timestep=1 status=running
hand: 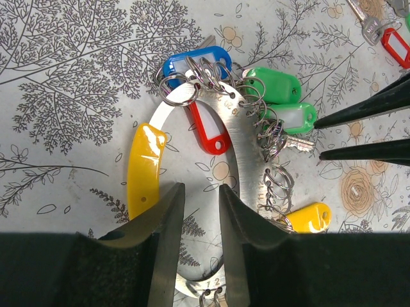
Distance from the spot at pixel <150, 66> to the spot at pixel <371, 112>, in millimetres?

Approximately 122 mm.

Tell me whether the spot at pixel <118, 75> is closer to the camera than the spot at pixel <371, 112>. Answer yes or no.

No.

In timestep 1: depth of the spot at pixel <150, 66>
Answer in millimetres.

Approximately 148 mm.

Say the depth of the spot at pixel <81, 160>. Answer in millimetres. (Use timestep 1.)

Approximately 132 mm.

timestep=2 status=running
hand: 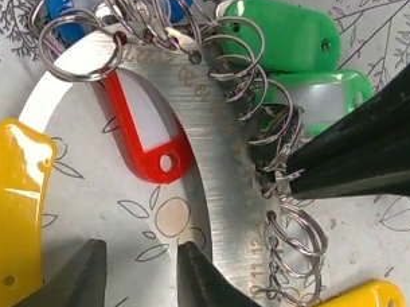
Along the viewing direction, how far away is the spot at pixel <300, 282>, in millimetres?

Approximately 179 mm.

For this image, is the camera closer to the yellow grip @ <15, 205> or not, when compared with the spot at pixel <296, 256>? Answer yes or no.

Yes.

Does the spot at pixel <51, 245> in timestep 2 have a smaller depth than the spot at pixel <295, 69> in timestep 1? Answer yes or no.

Yes.

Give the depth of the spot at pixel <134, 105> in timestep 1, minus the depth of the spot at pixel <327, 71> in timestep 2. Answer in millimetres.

-40 mm.

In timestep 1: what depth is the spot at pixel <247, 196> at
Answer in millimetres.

Approximately 161 mm.

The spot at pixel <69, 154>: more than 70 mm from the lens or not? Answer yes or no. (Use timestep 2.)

Yes.

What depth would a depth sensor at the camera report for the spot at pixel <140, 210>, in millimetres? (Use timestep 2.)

Approximately 155 mm.

